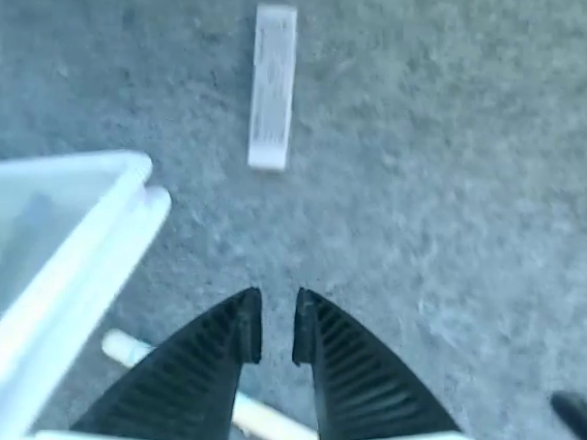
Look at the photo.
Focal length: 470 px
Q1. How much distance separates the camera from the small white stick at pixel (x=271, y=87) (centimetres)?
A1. 19.8 cm

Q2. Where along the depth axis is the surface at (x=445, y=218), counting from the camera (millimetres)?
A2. 198 mm

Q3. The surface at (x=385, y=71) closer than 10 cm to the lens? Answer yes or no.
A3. no

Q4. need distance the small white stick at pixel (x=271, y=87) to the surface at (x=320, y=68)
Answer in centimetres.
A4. 2.2 cm

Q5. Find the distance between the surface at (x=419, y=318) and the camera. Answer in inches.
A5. 8.1 in

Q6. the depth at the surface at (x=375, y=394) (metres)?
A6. 0.090 m

